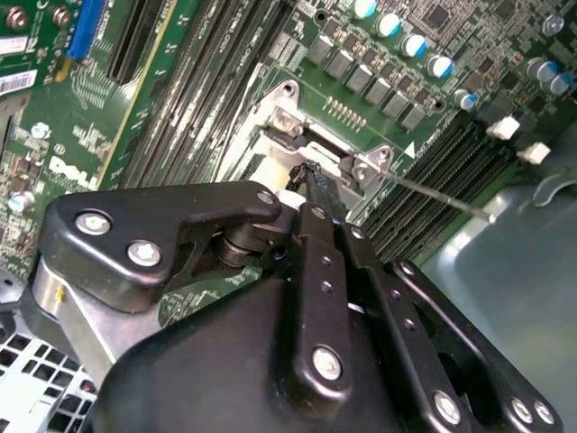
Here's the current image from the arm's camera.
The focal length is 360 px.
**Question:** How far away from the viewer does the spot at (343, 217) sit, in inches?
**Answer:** 5.5in.

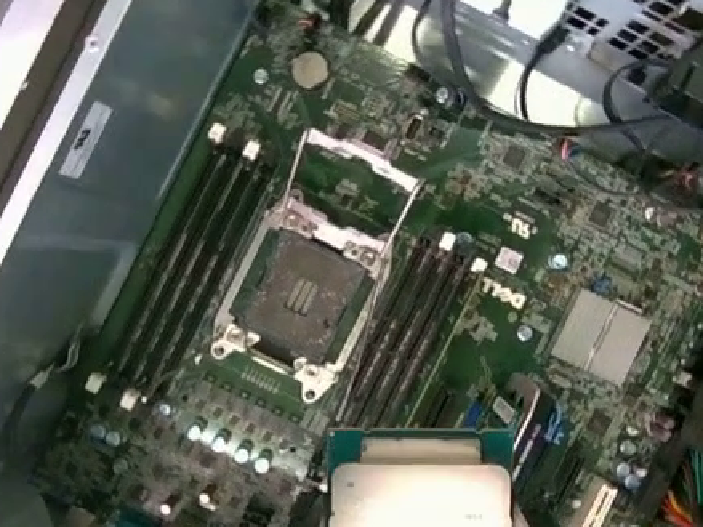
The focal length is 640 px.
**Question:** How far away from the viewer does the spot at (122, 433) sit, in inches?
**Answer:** 14.1in.

